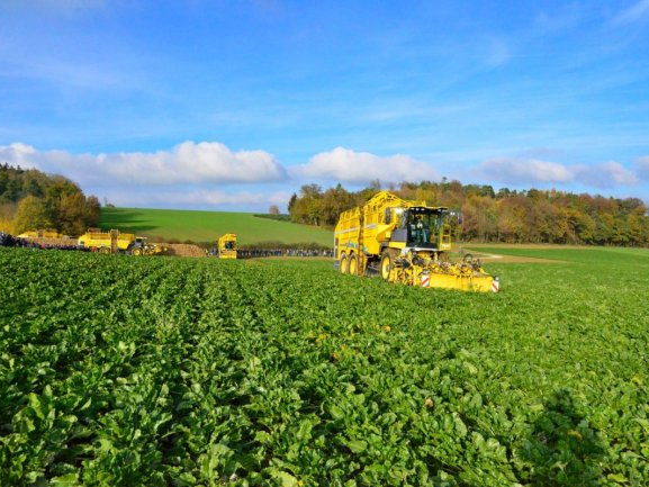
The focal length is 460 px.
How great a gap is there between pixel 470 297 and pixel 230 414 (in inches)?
457

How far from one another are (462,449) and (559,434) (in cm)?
118

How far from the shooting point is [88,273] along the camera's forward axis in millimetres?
17491

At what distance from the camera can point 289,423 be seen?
450 centimetres

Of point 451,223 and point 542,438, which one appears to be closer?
point 542,438

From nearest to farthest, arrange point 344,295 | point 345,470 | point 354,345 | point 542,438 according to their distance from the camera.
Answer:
point 345,470, point 542,438, point 354,345, point 344,295

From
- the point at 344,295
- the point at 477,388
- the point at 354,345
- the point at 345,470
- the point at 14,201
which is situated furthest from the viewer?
the point at 14,201

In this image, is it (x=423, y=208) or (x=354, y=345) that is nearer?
(x=354, y=345)

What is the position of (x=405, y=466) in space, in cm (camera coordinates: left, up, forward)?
(-69, -189, 385)

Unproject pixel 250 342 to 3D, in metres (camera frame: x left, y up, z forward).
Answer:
(1.19, -1.59, 7.36)

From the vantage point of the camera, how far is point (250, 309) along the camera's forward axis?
1082 centimetres

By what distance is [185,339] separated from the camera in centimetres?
800

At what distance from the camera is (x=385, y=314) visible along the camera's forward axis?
10733 millimetres

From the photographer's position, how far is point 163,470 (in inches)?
149

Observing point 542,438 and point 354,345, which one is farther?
point 354,345

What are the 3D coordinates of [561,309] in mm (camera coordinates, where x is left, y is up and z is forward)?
(-6893, -1930, 13024)

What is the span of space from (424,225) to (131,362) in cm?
1570

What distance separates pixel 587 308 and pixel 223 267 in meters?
18.8

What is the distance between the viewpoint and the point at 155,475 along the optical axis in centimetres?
352

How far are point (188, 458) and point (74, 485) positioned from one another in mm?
862

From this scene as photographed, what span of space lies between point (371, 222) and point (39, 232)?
49.1 meters

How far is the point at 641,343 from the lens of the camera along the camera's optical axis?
8654 mm

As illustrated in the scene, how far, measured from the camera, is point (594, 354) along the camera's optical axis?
7813mm
